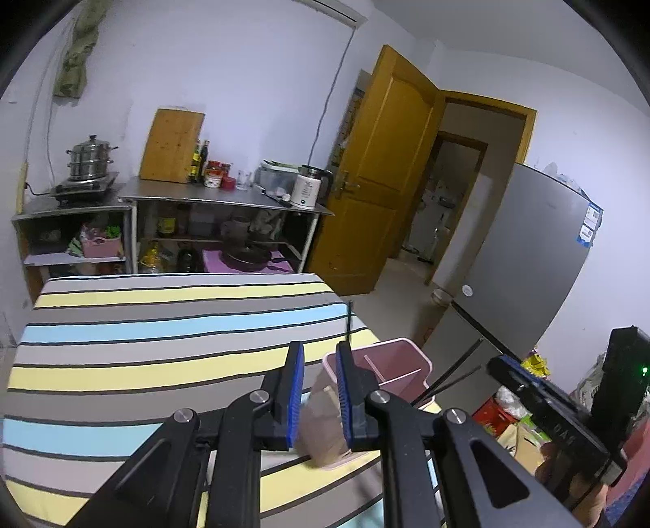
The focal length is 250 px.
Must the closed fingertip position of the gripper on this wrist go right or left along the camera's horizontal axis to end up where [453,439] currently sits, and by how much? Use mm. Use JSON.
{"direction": "right", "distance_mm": 38}

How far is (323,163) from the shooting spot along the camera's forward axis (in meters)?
1.746

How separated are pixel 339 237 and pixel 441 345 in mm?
1000

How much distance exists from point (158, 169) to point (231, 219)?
0.599m

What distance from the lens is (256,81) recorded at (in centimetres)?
114.7

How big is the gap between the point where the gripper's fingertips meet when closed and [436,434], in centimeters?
7.8

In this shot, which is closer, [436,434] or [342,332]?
[436,434]

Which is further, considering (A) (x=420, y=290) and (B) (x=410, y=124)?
(A) (x=420, y=290)

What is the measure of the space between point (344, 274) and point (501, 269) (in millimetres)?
1262

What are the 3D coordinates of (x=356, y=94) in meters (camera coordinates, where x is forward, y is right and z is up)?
(1.501, 0.260, 1.456)

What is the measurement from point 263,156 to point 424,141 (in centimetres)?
125.9

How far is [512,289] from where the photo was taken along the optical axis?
0.869m

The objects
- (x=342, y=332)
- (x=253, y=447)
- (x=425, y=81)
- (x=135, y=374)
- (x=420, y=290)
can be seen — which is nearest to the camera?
(x=253, y=447)

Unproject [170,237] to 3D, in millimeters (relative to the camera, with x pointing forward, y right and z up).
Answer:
(1284, -912, 277)

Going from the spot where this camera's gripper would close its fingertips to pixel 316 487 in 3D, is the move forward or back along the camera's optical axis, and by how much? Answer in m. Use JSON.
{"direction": "forward", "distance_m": 0.107}

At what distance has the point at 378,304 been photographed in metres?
2.231

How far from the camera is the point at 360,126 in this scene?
1.313 metres

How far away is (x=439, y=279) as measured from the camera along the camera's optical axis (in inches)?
117.76

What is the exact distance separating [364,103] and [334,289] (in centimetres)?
142.1

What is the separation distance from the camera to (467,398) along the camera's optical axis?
1.056 meters

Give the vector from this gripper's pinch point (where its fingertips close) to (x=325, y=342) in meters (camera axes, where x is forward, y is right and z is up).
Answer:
(0.369, 0.007, -0.086)

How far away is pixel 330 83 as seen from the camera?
1365 millimetres

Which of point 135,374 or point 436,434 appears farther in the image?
point 135,374

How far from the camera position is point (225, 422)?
0.208 feet

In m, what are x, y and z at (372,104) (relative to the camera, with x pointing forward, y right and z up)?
(1.257, 0.318, 1.129)

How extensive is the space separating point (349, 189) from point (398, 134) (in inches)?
22.63

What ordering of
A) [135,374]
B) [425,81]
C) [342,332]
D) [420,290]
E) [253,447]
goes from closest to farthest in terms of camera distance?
[253,447] → [135,374] → [342,332] → [425,81] → [420,290]
